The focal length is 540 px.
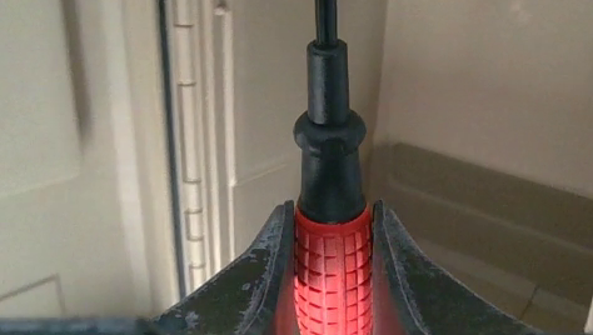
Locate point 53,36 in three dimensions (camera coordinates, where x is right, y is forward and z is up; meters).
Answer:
(-0.114, 0.262, 0.062)

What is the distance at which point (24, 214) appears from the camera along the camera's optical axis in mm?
286

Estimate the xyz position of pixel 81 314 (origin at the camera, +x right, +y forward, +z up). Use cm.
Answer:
(-12.7, 33.3, -8.7)

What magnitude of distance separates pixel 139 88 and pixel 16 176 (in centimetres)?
7.5

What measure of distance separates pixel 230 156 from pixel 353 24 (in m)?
0.13

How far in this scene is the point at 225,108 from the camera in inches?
11.93

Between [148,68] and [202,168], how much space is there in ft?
0.21

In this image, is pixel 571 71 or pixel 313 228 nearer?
pixel 313 228

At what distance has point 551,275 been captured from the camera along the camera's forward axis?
0.38m

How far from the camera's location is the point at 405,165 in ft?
1.40

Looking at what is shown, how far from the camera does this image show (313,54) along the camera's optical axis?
113 mm

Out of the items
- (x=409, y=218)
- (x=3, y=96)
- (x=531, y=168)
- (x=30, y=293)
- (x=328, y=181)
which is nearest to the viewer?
(x=328, y=181)

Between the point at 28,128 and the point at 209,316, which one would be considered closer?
the point at 209,316

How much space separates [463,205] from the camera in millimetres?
404

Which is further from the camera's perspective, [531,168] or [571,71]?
[531,168]

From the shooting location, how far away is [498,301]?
39.0 cm

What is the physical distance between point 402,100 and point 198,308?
34.9 cm

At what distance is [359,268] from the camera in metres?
0.14

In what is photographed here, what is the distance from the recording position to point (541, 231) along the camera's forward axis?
1.212ft

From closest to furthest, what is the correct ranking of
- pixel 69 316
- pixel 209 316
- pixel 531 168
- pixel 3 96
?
pixel 209 316
pixel 3 96
pixel 69 316
pixel 531 168

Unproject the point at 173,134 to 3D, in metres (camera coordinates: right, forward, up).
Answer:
(-0.069, 0.312, 0.019)

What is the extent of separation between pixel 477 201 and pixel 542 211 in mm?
48

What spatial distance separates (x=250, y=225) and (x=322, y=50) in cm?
24.4
